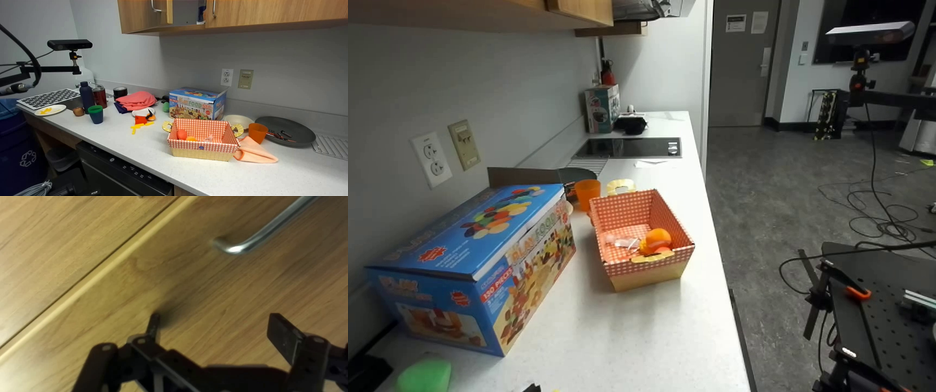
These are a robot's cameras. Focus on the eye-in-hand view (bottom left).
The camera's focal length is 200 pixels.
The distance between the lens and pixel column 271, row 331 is 154 mm.
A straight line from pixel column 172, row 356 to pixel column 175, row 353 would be 4 mm long.
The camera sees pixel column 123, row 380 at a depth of 115 mm.
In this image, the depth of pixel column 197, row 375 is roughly 81 mm.
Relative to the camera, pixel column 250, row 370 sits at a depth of 93 mm.
